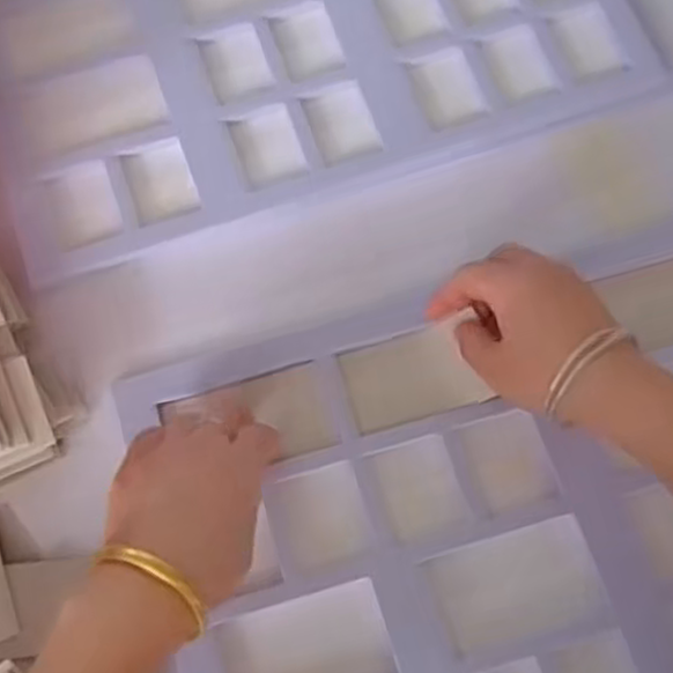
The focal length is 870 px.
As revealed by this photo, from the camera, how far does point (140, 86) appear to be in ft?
1.839

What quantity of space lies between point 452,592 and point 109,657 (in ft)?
0.672

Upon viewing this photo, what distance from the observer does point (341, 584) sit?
48.6cm

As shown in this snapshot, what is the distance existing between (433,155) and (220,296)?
16.3cm

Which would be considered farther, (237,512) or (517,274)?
(517,274)

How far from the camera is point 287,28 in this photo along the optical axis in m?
0.583

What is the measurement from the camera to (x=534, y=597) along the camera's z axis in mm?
491

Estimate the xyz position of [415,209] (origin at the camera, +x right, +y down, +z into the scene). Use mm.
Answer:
(48, -79, 552)

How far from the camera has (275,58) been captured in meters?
0.576

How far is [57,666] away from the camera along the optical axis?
0.353 m

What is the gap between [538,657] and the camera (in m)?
0.480

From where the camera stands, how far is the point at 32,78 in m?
0.556

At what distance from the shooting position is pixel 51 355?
51.4 centimetres

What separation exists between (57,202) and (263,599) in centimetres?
27.3

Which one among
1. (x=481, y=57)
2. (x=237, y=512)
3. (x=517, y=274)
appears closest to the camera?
(x=237, y=512)

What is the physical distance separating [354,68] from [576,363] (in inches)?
10.15

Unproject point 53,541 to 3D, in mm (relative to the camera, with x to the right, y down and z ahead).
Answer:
(-166, 120, 496)

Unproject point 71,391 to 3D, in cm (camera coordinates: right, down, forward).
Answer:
(-16.1, 3.3, 51.2)

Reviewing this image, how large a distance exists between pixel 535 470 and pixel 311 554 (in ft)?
0.452

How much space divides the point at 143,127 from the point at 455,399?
262mm

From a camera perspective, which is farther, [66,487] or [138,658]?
[66,487]

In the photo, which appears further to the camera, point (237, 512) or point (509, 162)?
point (509, 162)

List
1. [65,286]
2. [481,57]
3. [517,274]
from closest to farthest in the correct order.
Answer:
[517,274]
[65,286]
[481,57]
